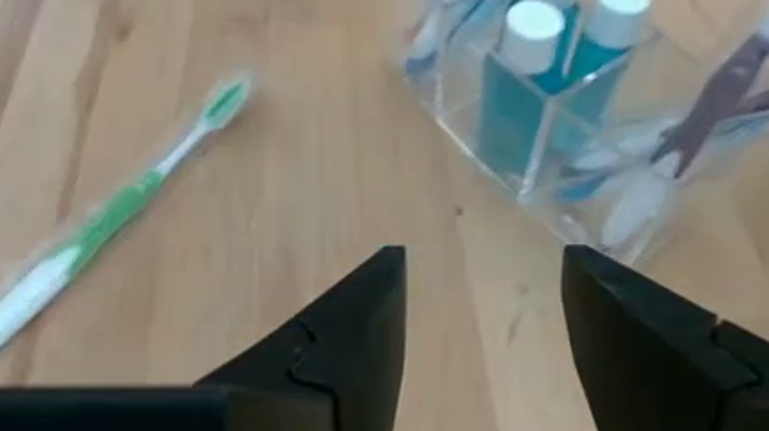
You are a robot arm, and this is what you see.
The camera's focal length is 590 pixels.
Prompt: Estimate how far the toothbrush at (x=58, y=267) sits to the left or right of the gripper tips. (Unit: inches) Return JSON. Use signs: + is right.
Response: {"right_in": -6.8}

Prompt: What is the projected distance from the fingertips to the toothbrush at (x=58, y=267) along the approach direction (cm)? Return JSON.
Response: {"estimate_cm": 12.9}

